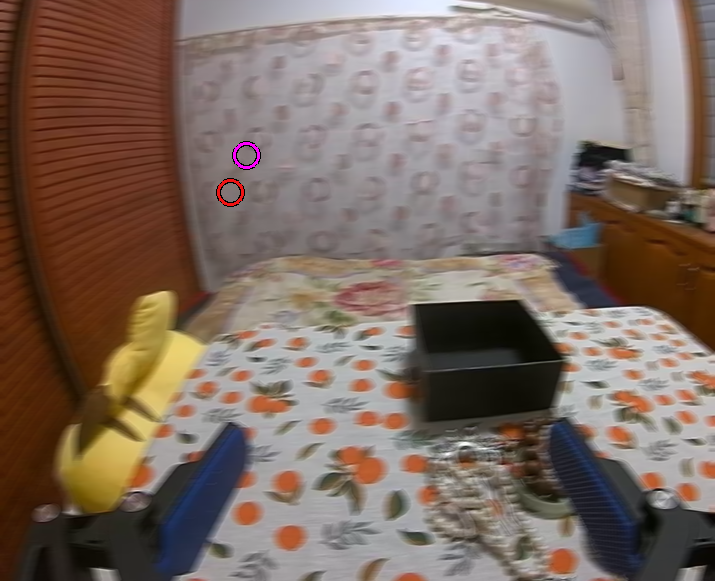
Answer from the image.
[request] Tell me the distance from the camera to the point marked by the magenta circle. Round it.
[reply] 204 cm
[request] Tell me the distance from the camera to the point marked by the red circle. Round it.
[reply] 212 cm
